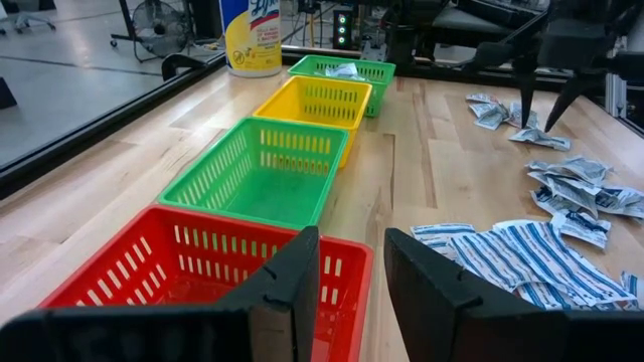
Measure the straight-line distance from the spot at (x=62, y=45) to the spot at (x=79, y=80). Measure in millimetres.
1135 mm.
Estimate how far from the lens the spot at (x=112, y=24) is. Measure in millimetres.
3558 mm.
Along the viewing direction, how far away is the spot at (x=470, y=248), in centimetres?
27.8 cm.
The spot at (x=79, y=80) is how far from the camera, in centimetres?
243.7 cm.
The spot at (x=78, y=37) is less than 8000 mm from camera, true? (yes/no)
Yes.
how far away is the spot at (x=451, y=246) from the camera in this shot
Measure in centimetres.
28.2 cm.
